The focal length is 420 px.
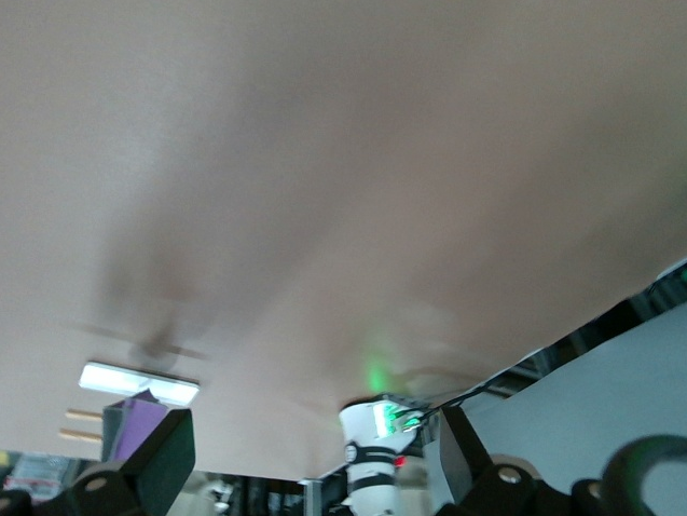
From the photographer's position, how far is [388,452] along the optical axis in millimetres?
952

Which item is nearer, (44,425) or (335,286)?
(335,286)

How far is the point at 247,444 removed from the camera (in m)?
1.190

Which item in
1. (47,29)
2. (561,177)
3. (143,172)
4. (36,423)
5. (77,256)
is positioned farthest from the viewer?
(36,423)

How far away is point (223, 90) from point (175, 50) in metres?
0.061

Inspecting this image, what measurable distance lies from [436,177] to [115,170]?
16.38 inches

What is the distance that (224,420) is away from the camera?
3.500 ft

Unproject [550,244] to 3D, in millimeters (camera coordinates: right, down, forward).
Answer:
(338, -22, 676)

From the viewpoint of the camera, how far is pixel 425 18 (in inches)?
16.79

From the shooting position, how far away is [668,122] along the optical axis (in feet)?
1.729

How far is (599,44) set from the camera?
45.4 cm

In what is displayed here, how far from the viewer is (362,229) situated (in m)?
0.624

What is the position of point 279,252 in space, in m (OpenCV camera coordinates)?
(-0.098, -0.009, 0.647)

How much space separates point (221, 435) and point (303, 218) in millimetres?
813

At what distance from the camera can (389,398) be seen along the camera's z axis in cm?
101.3

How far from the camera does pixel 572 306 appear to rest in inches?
31.65

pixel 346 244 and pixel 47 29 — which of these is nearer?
pixel 47 29

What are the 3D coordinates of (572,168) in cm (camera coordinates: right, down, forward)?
(31.6, -12.3, 57.2)

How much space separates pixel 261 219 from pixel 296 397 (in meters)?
0.562

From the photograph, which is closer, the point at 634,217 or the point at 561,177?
the point at 561,177

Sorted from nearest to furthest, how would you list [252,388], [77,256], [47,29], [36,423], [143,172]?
1. [47,29]
2. [143,172]
3. [77,256]
4. [252,388]
5. [36,423]

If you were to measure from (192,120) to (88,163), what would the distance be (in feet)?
0.488

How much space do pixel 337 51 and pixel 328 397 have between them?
0.800 m
